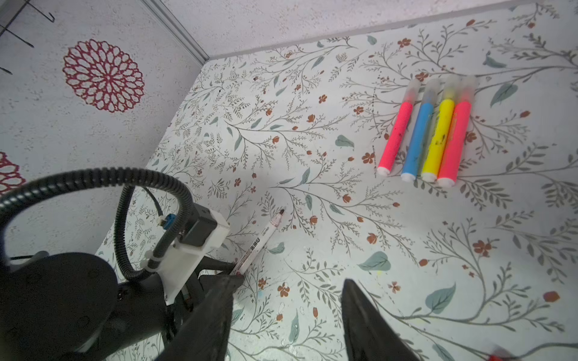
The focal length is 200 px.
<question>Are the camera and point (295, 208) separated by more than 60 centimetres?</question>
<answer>no</answer>
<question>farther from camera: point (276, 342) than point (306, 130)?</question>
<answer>no</answer>
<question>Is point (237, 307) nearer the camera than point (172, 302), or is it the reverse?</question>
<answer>point (172, 302)</answer>
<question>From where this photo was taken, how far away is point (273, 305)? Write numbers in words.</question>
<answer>twenty-six centimetres</answer>
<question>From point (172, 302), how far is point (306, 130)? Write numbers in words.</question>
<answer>twenty-nine centimetres</answer>
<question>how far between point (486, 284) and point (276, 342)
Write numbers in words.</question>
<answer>twenty-three centimetres</answer>
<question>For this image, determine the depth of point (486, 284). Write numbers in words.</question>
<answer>eighteen centimetres</answer>
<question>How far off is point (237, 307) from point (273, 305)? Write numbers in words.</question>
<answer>six centimetres</answer>
